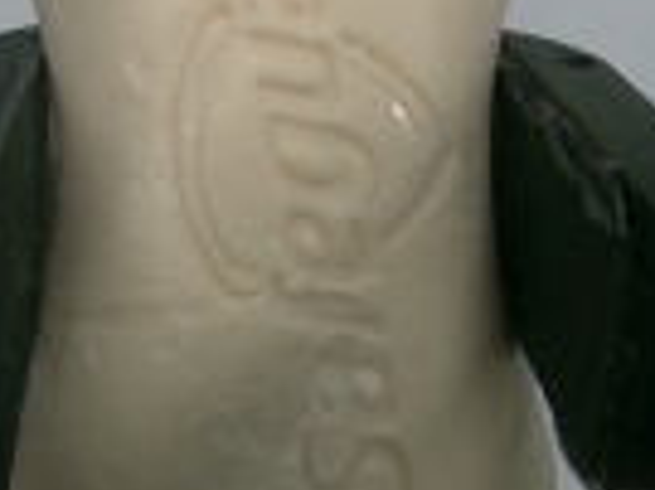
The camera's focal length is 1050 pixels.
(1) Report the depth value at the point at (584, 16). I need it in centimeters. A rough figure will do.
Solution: The depth is 21 cm.
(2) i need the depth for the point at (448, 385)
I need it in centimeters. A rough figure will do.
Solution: Somewhere near 8 cm.
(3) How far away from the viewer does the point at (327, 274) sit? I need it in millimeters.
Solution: I'd say 81 mm.
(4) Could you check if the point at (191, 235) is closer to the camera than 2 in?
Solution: No
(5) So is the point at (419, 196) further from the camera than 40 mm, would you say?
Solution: Yes
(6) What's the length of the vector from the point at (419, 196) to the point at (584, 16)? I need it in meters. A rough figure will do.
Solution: 0.14 m
